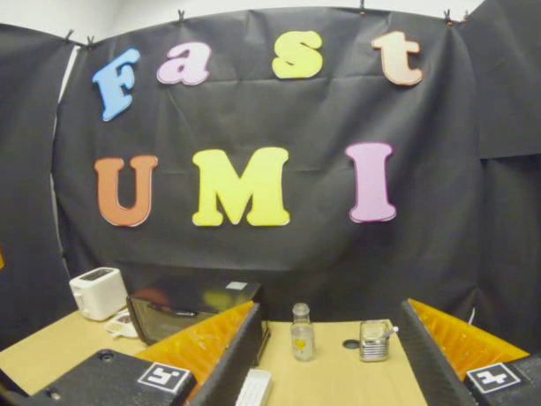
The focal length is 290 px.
Say the depth of pixel <172, 15>. Answer in a sentence.
Answer:
The distance from the camera to pixel <172, 15> is 40.5 inches.
Where along the depth axis is the oven seen at <184, 308>, counting from the camera? Answer in a sentence.
Answer:
From where the picture was taken, the oven seen at <184, 308> is about 24.7 inches away.
How far back from the lens is pixel <139, 205>? Answer in a sentence.
Answer:
The depth of pixel <139, 205> is 40.9 inches.
the camera and pixel <201, 33> less than 20 inches apart?
Answer:
Nope.
At what distance from the camera does pixel <268, 109> appear? Answer in a sentence.
Answer:
The camera is separated from pixel <268, 109> by 38.9 inches.
Pixel <385, 367> is how far from the camera? Answer in a sentence.
Answer:
The distance from the camera to pixel <385, 367> is 21.6 inches.
